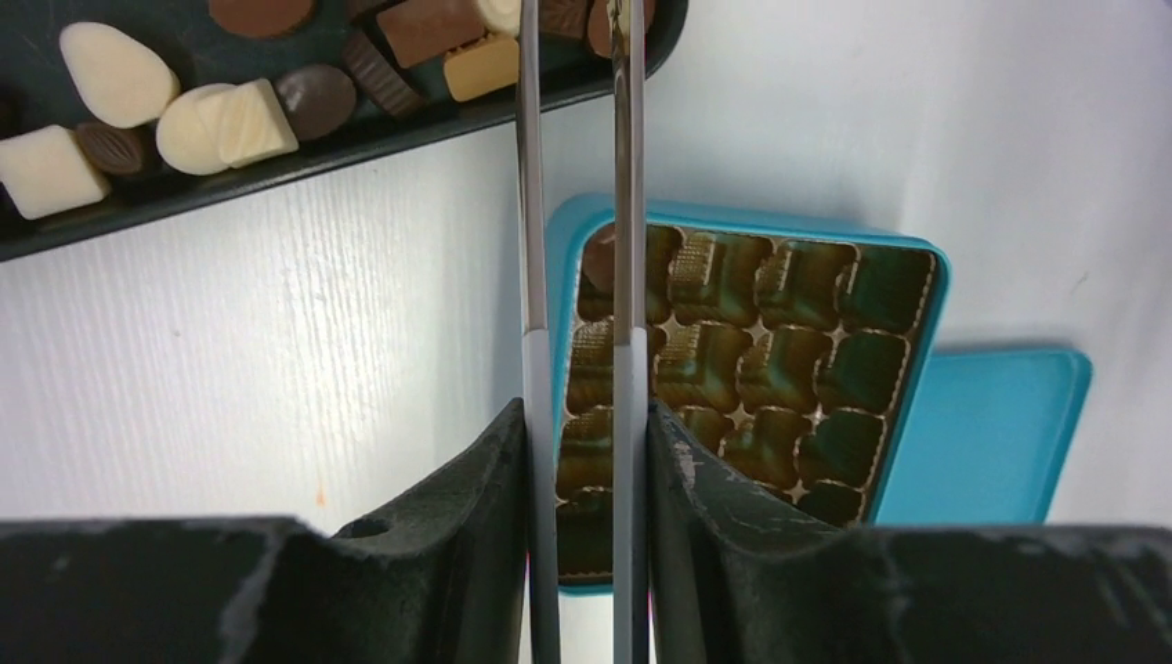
Which direction of camera yaw, right or left, would take the teal lid farther from the middle of the image? -> Left
Would the teal lid be right of centre in a horizontally flipped copy of this image? -> No
